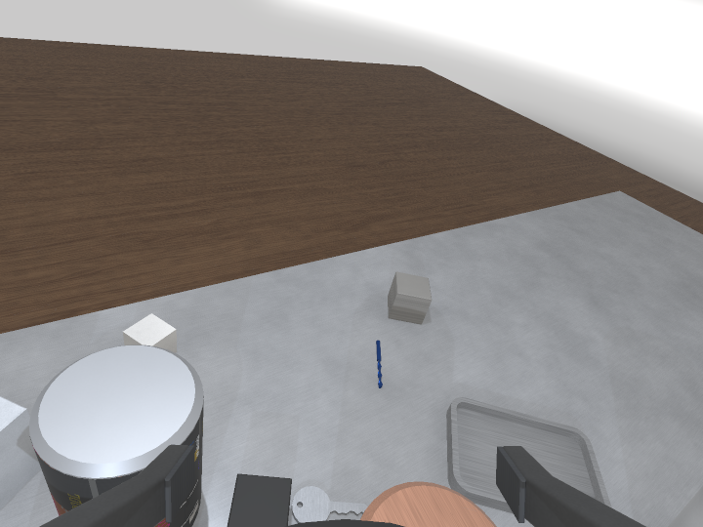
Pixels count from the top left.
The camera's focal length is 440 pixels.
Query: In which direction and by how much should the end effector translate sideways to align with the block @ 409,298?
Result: Roughly 0.063 m right for the block @ 409,298.
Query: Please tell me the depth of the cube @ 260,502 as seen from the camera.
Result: It's 0.260 m away.
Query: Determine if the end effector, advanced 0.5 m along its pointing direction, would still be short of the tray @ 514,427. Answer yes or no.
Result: no
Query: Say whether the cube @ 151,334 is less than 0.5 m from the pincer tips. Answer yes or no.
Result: yes
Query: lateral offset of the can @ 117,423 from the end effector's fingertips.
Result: It's 0.104 m left.
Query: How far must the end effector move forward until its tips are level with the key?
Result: Roughly 0.147 m.
